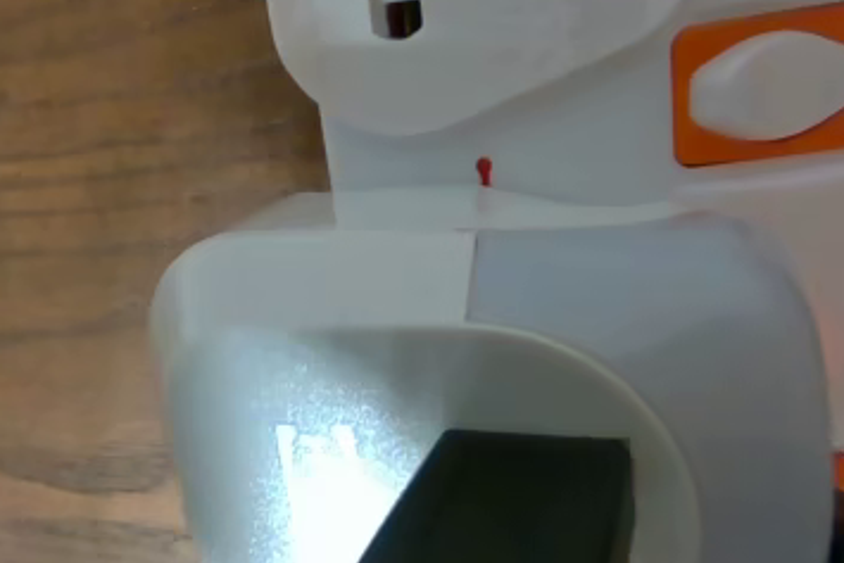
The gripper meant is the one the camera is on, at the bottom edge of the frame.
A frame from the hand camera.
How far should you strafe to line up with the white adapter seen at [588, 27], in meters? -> Right: 0.029m.
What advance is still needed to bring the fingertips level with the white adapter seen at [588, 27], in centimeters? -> About 1.5cm.
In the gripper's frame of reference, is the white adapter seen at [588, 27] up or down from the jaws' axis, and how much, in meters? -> Up: 0.061m.
